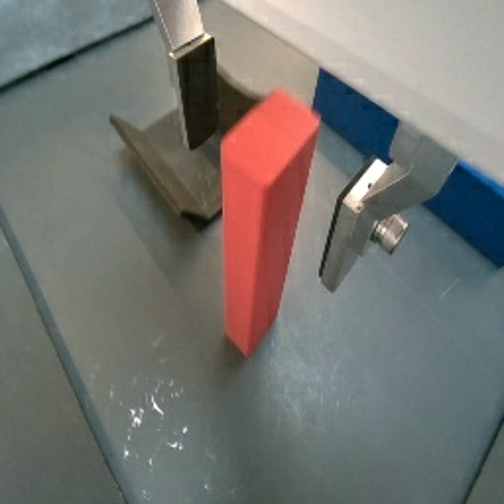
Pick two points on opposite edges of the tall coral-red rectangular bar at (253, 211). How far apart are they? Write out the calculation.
Physical size ≈ 14.9 cm
Opposite edges: (226, 334), (280, 90)
Apparent size = √((280 − 226)² + (334 − 90)²) = 250 px
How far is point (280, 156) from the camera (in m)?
0.125
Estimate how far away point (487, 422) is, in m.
0.227
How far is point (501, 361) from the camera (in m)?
0.247
